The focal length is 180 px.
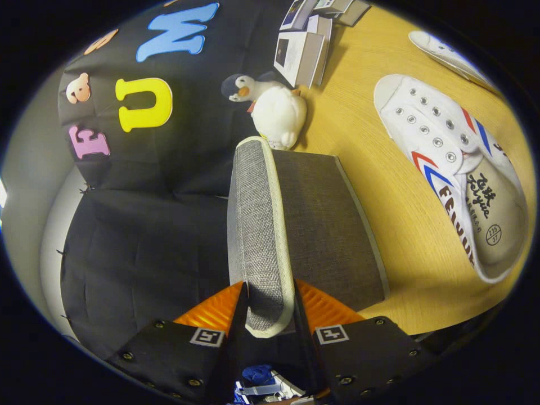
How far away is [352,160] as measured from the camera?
28.3 centimetres

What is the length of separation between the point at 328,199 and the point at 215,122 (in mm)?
735

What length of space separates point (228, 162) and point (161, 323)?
0.966 m

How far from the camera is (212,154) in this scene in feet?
2.963

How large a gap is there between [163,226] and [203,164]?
1.547ft

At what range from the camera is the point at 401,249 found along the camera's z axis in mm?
187

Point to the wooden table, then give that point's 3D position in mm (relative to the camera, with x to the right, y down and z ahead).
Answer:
(353, 129), at (142, -144, 270)

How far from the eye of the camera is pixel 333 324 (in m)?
0.073

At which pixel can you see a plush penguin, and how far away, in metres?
(271, 107), 0.381 metres

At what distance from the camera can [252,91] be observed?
0.433 meters

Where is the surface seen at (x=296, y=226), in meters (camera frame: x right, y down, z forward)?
(0.028, 0.030, 0.193)

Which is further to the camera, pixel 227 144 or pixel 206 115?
pixel 227 144

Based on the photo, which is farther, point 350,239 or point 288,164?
point 288,164

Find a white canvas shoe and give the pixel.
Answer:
(451,163)

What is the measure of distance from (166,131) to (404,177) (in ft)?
3.095

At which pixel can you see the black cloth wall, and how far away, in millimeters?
(145, 225), 894 millimeters

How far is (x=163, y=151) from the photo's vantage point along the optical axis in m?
0.840

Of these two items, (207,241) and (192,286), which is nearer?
(192,286)

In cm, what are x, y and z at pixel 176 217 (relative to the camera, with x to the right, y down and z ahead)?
(-55.3, 10.0, 99.0)

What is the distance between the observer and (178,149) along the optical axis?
2.767 feet

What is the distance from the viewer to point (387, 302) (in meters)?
0.188
